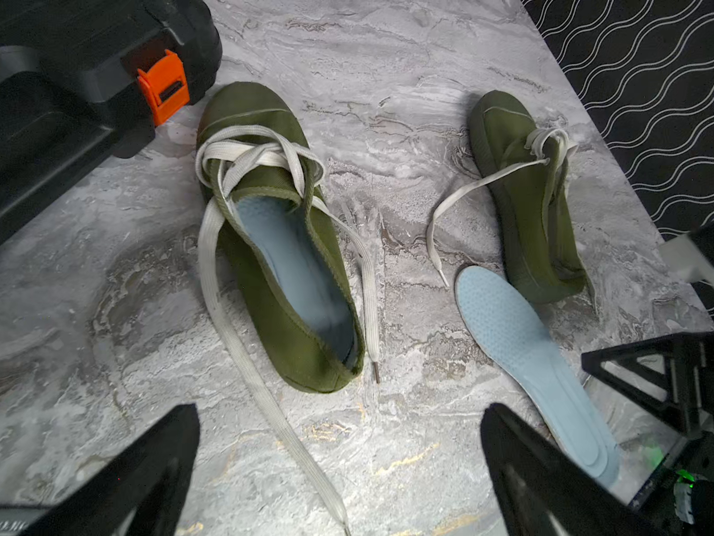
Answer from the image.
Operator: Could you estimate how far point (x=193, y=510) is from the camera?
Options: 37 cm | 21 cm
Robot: 21 cm
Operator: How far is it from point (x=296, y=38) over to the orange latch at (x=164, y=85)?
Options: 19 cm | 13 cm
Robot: 19 cm
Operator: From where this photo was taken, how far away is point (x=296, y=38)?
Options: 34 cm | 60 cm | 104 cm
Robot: 34 cm
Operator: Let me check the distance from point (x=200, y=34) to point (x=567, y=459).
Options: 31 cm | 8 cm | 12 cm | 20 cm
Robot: 31 cm
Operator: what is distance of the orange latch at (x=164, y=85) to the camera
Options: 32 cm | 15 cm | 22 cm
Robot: 22 cm
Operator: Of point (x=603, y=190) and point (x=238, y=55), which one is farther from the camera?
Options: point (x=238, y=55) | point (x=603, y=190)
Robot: point (x=603, y=190)
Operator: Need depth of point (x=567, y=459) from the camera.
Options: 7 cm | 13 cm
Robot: 7 cm
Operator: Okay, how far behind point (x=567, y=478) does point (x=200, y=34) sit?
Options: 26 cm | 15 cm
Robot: 15 cm
